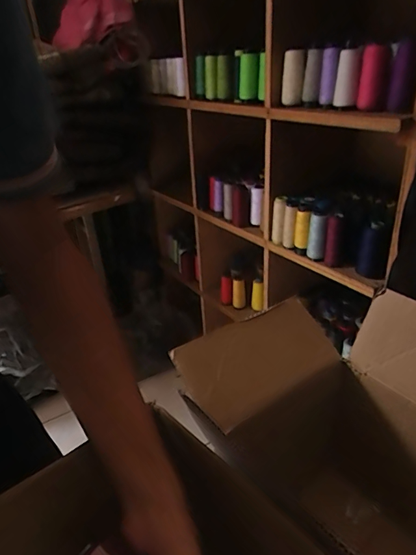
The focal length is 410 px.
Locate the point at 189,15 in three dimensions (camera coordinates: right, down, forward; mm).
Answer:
(-46, -650, 1007)

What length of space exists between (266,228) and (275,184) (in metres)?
0.130

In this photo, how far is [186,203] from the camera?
130.5 cm

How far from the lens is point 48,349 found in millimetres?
347

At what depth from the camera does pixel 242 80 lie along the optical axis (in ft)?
3.068

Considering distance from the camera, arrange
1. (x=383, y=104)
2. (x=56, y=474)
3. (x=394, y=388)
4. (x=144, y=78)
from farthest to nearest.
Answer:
(x=144, y=78)
(x=383, y=104)
(x=394, y=388)
(x=56, y=474)

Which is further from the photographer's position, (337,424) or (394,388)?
(337,424)

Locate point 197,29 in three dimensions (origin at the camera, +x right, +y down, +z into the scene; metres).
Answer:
(-0.027, -0.616, 1.006)

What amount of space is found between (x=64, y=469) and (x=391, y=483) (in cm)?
54.2

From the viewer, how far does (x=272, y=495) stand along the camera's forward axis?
0.302 m

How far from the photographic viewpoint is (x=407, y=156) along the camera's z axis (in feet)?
2.156

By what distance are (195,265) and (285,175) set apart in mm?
626

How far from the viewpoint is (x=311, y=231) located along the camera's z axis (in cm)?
89.6

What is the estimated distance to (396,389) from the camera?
0.504 metres

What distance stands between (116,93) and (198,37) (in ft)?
1.197

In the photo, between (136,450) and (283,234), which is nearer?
(136,450)

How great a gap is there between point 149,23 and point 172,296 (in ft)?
3.115

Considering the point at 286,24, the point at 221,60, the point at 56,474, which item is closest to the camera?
the point at 56,474

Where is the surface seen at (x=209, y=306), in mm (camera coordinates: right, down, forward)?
(6, 100, 1407)

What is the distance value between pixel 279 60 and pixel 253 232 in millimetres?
420

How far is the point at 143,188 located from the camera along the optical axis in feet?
5.125

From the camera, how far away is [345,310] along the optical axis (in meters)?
1.070

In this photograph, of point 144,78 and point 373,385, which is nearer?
point 373,385
